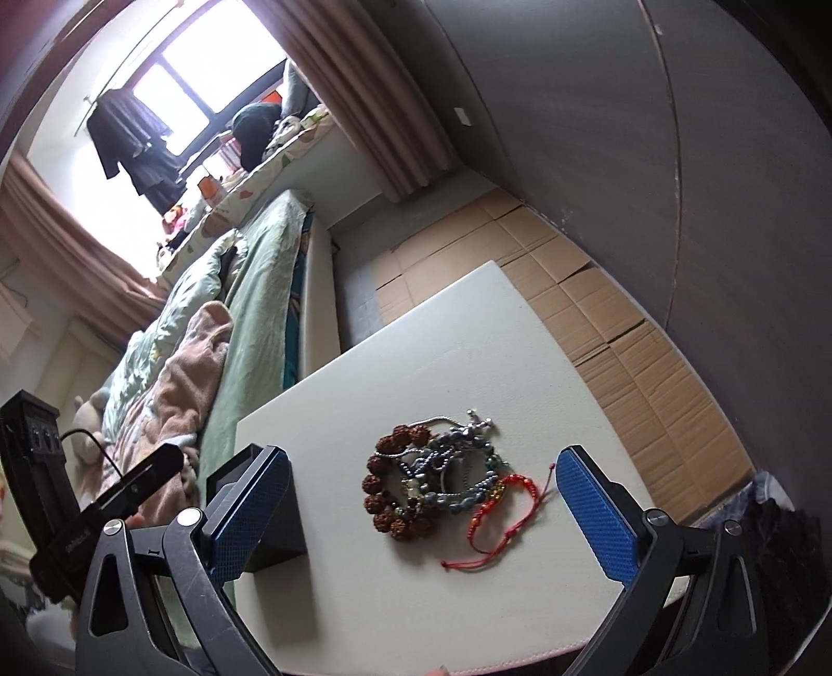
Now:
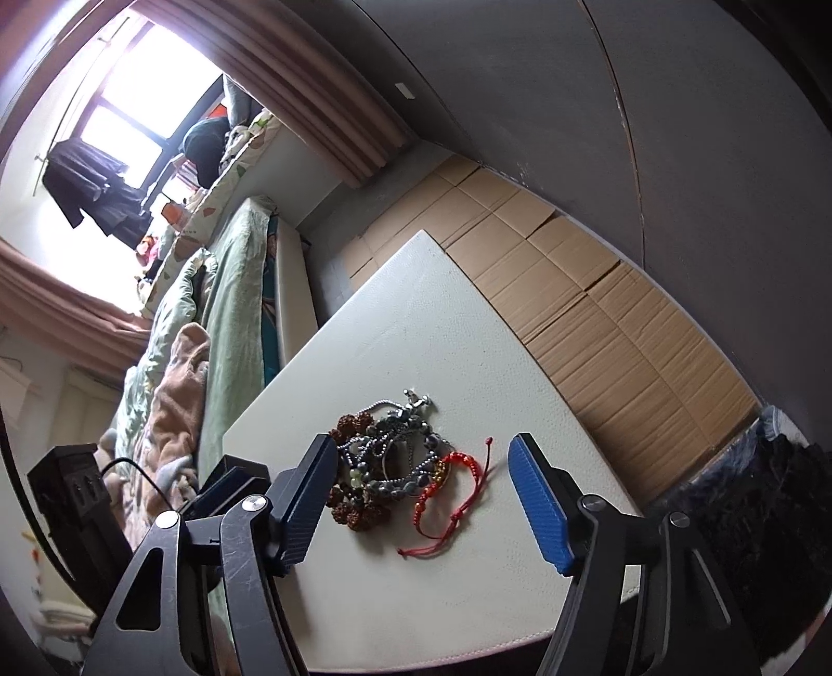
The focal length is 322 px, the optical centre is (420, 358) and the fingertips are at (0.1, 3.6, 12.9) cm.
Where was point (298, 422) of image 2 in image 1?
[339, 422]
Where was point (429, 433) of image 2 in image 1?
[491, 453]
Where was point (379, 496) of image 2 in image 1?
[434, 508]
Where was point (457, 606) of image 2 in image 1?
[497, 618]
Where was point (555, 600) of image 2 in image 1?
[595, 614]
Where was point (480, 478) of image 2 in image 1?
[537, 500]
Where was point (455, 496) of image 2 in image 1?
[508, 514]
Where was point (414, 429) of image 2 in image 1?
[476, 448]
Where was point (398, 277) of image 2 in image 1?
[464, 301]
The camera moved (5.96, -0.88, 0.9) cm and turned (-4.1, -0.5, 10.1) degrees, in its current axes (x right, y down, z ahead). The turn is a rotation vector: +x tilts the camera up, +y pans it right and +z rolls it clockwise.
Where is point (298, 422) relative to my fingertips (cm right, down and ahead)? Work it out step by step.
Same point in image 1: (339, 422)
Lens distortion: too large to triangulate
Estimated depth ≈ 33.4 cm
Right of the camera ≈ -13.6 cm
Down from the camera ≈ 7.1 cm
From the fingertips = (right, down, depth) − fingertips = (-13.6, 7.1, 33.4) − (0.1, 3.6, 12.9) = (-13.7, 3.5, 20.5) cm
Between the fingers? no
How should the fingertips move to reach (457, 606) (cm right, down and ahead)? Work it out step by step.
Same point in image 1: (497, 618)
Lens distortion: too large to triangulate
Estimated depth ≈ 16.3 cm
Right of the camera ≈ 2.4 cm
Down from the camera ≈ 16.2 cm
From the fingertips = (right, down, depth) − fingertips = (2.4, 16.2, 16.3) − (0.1, 3.6, 12.9) = (2.3, 12.6, 3.4) cm
Between the fingers? no
